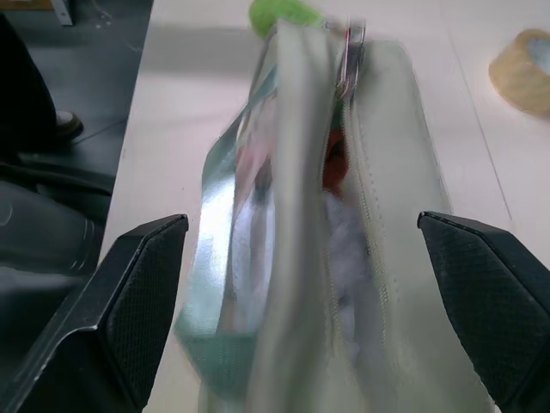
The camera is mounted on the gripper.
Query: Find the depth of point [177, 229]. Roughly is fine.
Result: About 0.09 metres
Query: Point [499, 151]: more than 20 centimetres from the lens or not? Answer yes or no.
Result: Yes
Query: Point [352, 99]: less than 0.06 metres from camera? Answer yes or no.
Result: No
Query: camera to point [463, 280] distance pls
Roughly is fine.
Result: About 0.08 metres
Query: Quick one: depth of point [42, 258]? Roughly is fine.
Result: About 0.42 metres
